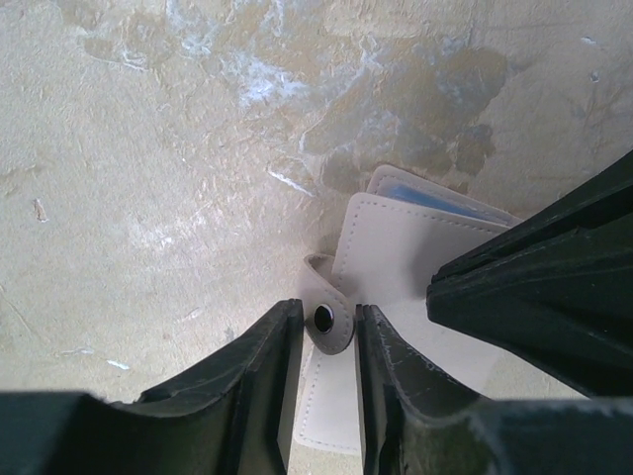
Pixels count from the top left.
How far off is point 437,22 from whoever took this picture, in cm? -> 15
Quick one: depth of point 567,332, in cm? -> 11
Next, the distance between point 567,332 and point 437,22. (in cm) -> 12
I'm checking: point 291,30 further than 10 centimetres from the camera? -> Yep.
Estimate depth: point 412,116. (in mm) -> 162
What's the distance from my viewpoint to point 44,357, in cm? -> 20
